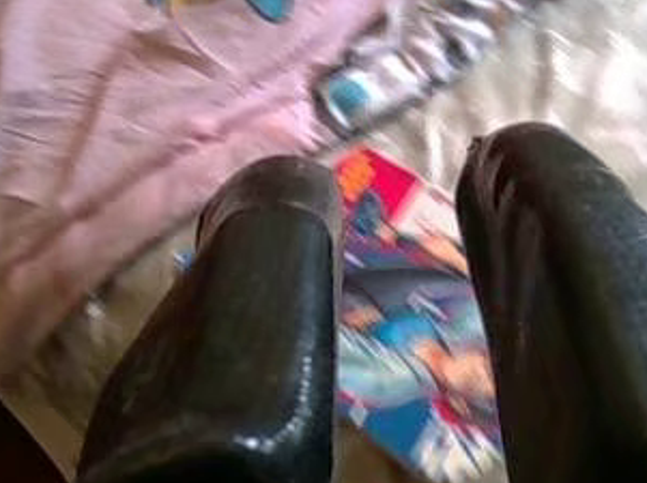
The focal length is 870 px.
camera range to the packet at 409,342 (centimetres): 42
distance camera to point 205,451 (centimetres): 7
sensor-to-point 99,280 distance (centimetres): 52
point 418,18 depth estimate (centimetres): 61
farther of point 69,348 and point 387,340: point 69,348
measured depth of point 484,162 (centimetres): 10
